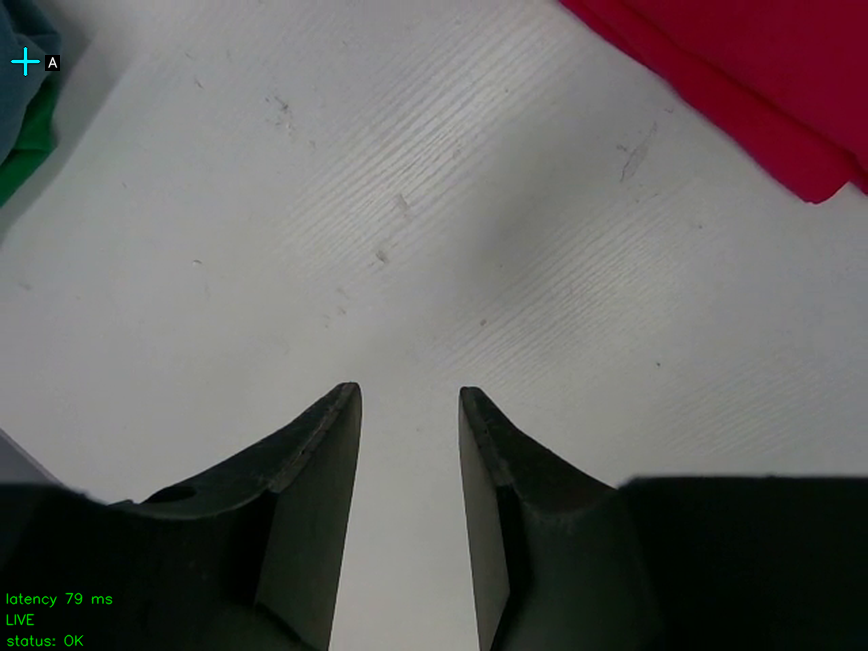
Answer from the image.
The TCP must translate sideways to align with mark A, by 6.3 in to the left.
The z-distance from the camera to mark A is 8.4 in.
